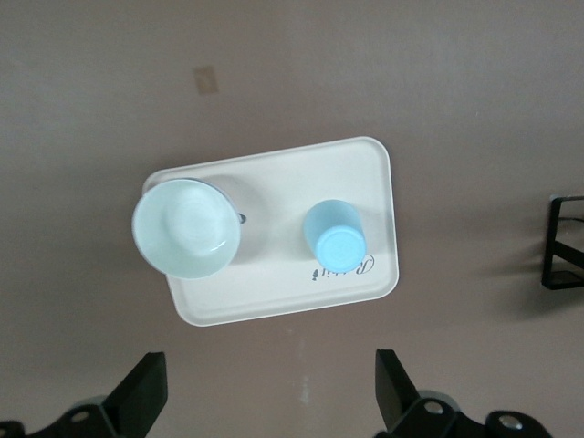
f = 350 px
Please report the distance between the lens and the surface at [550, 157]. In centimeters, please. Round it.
Estimated at 45 cm.
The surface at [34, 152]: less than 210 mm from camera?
no
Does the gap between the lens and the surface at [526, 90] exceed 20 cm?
yes
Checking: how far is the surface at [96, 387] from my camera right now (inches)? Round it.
The surface at [96, 387] sits about 21 in away.
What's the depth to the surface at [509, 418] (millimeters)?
Estimated at 97 mm.
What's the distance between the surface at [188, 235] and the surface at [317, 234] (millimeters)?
I'd say 168 mm.
